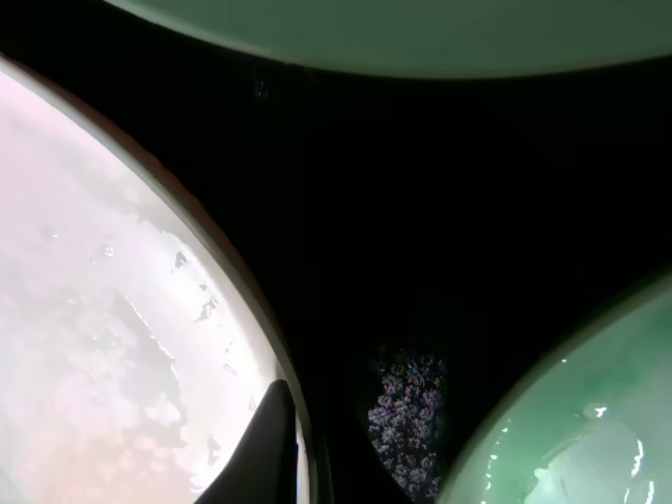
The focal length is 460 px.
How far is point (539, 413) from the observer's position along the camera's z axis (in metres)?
0.08

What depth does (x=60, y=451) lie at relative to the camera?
0.362 ft

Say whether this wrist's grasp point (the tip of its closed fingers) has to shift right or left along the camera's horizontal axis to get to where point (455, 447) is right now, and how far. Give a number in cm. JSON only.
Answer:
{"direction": "right", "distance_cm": 3.2}

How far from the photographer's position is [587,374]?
0.08m

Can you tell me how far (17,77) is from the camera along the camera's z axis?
7.2 centimetres

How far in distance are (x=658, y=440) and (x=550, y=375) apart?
0.77 inches

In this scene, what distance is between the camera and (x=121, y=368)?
0.10 metres

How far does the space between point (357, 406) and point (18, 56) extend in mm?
91

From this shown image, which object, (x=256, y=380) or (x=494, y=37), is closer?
(x=494, y=37)

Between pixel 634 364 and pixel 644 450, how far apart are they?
0.64 inches

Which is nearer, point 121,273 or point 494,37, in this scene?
point 494,37

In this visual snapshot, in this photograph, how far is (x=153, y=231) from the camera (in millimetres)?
81

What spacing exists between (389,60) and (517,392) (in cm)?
6.1

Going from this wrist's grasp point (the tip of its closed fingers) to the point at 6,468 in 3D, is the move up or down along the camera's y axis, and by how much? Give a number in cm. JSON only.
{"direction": "down", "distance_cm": 2.5}

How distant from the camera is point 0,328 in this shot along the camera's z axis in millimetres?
95

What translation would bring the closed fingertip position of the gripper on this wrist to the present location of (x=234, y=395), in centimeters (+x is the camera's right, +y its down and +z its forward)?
(-1.4, -0.4, 0.0)

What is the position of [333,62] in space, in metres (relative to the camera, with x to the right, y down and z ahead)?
(0.000, -0.028, 0.067)

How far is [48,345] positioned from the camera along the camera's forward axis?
0.314 ft

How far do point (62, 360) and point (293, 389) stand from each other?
53 mm

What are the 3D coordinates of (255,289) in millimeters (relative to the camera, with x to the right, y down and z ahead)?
(-15, 7, 85)

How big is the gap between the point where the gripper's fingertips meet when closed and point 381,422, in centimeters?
1.8

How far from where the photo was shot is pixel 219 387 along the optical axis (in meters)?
0.09

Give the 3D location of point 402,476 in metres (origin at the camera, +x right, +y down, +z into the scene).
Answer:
(0.015, 0.050, 0.102)

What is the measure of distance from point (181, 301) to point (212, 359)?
0.01m
